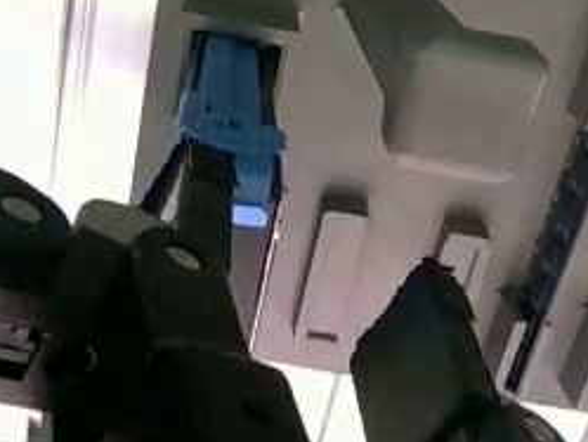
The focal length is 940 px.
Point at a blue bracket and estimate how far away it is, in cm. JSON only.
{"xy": [225, 112], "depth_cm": 22.0}
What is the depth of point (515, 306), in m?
0.361
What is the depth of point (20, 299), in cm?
10.2
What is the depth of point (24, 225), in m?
0.104
